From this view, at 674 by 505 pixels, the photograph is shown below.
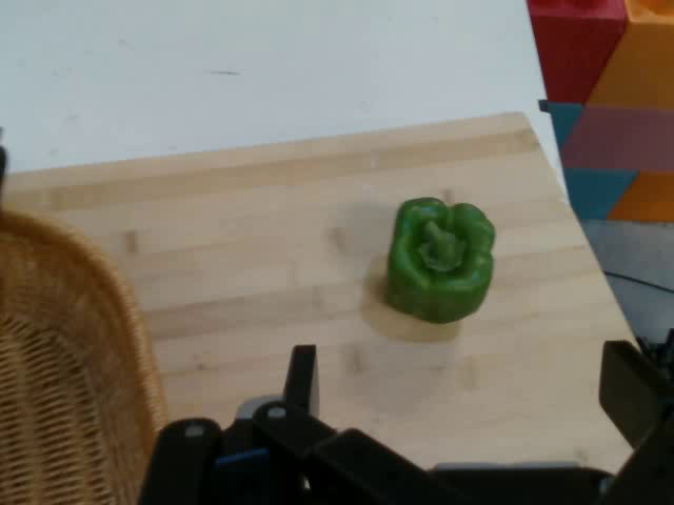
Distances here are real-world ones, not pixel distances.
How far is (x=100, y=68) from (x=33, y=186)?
0.470 ft

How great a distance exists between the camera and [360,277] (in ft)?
1.517

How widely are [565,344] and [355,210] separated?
7.06 inches

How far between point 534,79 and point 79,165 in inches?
15.87

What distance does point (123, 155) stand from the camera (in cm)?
52.6

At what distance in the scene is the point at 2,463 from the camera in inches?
15.06

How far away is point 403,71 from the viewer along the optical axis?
58.9 centimetres

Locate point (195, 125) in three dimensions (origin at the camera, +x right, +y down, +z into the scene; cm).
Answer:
(-12.1, -10.8, 54.6)

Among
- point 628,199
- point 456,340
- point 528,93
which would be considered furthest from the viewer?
point 628,199

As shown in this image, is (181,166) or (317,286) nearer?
(317,286)

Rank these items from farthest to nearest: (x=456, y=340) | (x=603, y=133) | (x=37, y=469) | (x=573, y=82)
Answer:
(x=603, y=133) > (x=573, y=82) > (x=456, y=340) > (x=37, y=469)

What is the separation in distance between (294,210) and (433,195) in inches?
4.36

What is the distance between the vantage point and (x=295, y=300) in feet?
1.479

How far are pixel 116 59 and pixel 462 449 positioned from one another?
1.478ft

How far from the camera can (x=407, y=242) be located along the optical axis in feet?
1.280

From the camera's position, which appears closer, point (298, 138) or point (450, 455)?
point (450, 455)

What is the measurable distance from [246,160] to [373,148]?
0.342ft

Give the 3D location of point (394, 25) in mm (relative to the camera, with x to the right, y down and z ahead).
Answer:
(55, -221, 623)

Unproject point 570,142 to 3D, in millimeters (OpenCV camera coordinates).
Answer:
(449, -212, 1239)

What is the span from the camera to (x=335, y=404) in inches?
16.20

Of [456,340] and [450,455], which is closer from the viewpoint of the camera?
[450,455]

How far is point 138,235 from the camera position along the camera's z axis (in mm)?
475

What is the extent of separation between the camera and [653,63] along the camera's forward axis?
105.4cm
